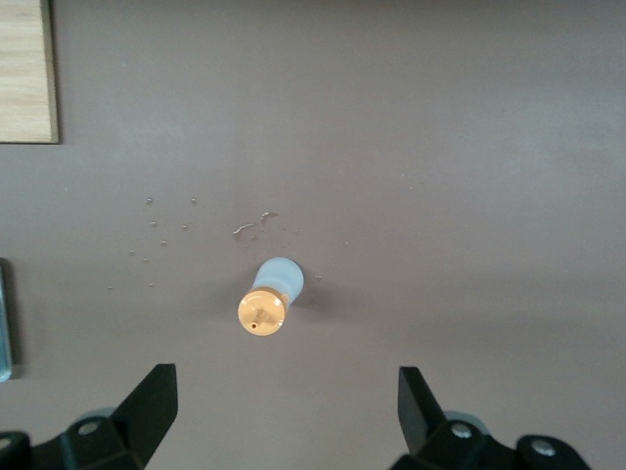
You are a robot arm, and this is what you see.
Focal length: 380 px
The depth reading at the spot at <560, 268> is 559 mm.
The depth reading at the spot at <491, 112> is 534 mm.
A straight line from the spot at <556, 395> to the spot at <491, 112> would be 445 mm long.
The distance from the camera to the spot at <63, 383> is 624 mm.
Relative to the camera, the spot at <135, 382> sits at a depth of 617 mm.
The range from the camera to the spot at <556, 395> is 584 mm.
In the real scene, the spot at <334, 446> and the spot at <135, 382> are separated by 342 mm, point to point.
